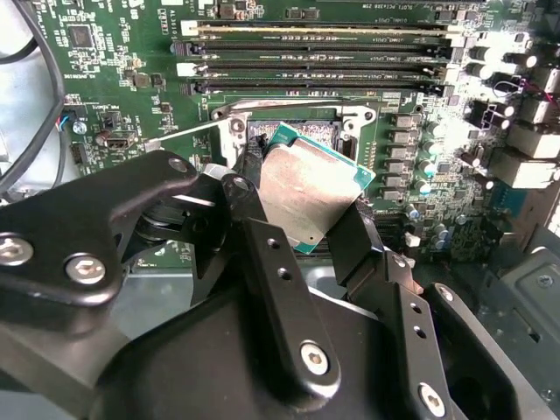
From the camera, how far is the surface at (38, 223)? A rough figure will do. 7 cm
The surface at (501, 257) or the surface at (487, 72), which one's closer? the surface at (487, 72)
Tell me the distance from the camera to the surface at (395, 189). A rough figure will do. 24 cm
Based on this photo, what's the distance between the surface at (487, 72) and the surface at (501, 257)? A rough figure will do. 13 cm
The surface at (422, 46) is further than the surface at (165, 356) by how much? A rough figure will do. 14 cm
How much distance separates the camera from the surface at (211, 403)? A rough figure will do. 6 cm
